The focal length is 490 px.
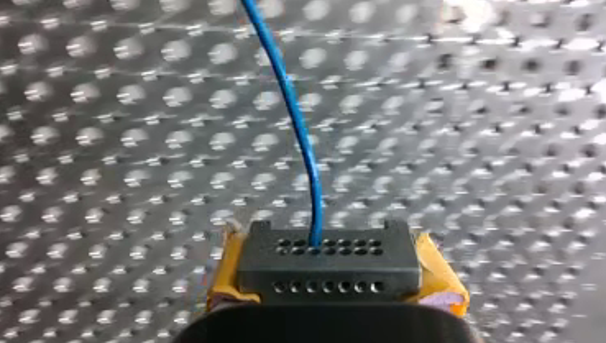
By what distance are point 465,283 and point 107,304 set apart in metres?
0.190

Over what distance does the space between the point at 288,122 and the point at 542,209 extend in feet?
0.450

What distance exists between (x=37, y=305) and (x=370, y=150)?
18.9 centimetres

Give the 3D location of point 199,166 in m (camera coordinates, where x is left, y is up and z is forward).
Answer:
(0.049, 0.002, 0.236)

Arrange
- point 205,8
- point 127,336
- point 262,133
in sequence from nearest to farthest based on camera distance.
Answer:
point 205,8
point 262,133
point 127,336

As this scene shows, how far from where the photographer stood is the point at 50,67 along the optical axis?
21.8 cm

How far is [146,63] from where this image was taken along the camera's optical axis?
218 mm

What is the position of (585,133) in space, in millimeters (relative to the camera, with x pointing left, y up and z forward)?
(-136, 18, 235)

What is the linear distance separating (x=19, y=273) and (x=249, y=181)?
12.6cm

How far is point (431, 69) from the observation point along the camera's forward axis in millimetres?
222

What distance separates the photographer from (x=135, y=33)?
214mm

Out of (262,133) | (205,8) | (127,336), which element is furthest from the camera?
(127,336)

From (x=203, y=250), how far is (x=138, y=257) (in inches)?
1.27

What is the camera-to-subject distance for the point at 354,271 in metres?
0.105

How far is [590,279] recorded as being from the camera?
26.6cm

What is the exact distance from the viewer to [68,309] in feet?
0.861

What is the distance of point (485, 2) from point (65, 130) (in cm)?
19.4

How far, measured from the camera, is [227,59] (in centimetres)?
21.8

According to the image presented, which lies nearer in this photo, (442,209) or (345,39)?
(345,39)

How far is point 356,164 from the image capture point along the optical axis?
238 mm

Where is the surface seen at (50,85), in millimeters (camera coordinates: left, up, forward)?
(110, 37, 221)

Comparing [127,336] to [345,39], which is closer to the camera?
[345,39]
